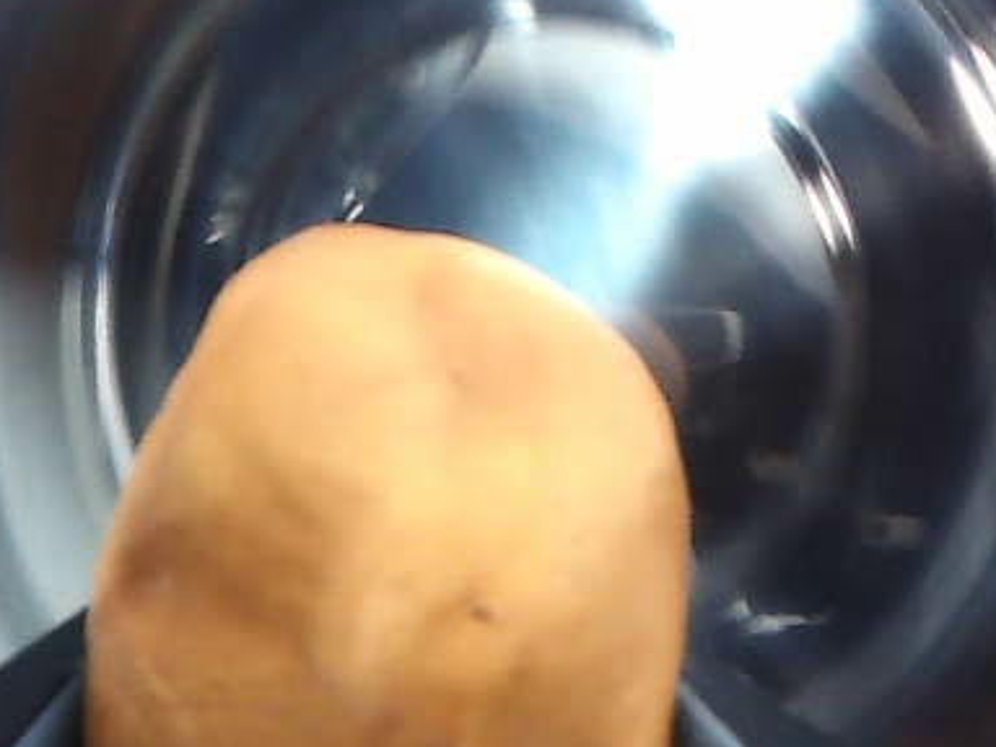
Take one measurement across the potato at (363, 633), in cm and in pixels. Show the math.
Physical span ≈ 5.1 cm
Opposite edges: (90, 618), (683, 652)
Apparent span = √((683 − 90)² + (652 − 618)²) = 594 px
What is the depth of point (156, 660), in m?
0.090
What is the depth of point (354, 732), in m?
0.084
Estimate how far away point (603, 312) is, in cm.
24.9
